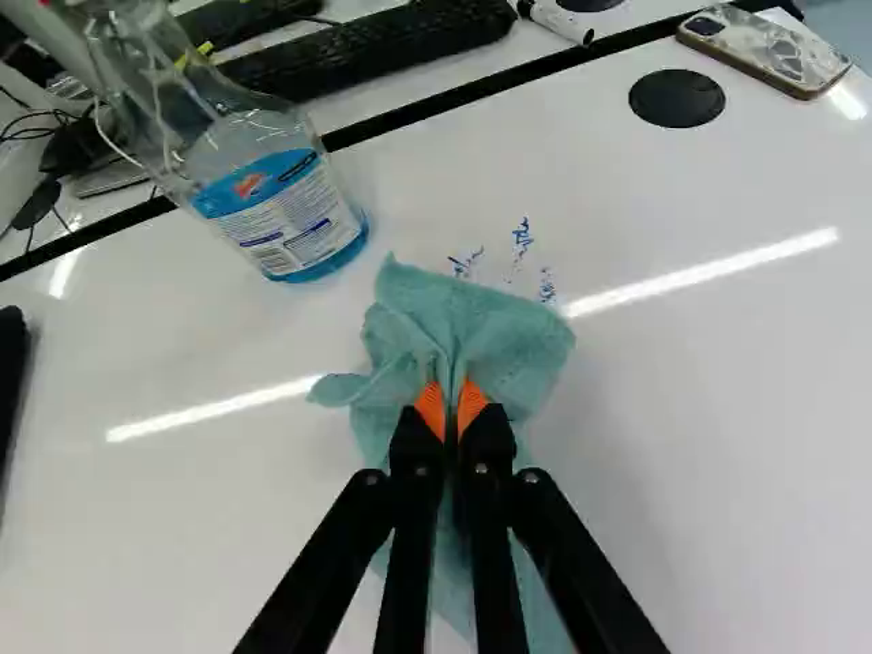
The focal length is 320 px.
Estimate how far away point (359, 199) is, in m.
0.348
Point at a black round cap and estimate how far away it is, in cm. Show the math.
Location: (677, 100)
Endpoints: (628, 98), (725, 98)
Apparent span = 725 - 628 = 97 px
True span ~ 9.1 cm
Depth = focal length * true span / apparent span = 320 * 9.1 / 97 = 30.0 cm
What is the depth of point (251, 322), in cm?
31.1
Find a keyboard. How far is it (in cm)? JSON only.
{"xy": [369, 47], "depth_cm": 38.7}
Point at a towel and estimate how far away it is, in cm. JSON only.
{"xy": [477, 329], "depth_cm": 15.8}
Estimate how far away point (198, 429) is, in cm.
27.9
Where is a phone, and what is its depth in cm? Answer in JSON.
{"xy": [766, 51], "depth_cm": 31.5}
